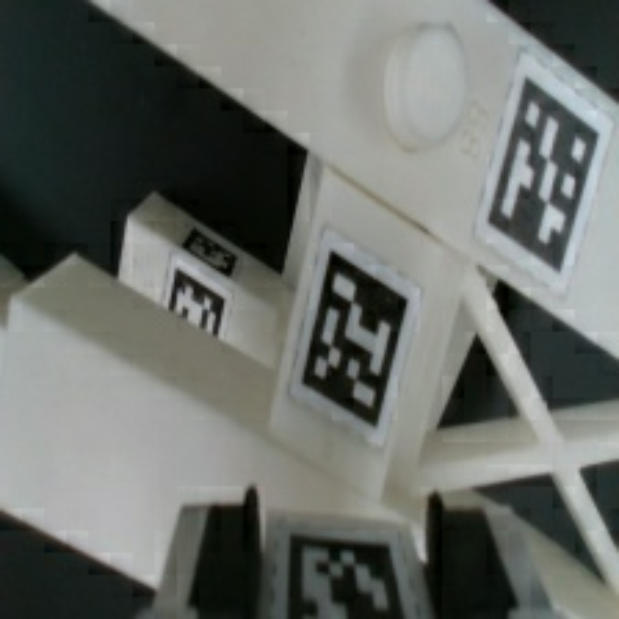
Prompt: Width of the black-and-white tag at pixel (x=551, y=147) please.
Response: 27 mm.

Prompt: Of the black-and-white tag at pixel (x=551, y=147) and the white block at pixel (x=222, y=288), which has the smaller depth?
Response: The black-and-white tag.

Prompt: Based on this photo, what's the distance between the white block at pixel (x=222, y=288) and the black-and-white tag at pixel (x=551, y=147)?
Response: 121 mm.

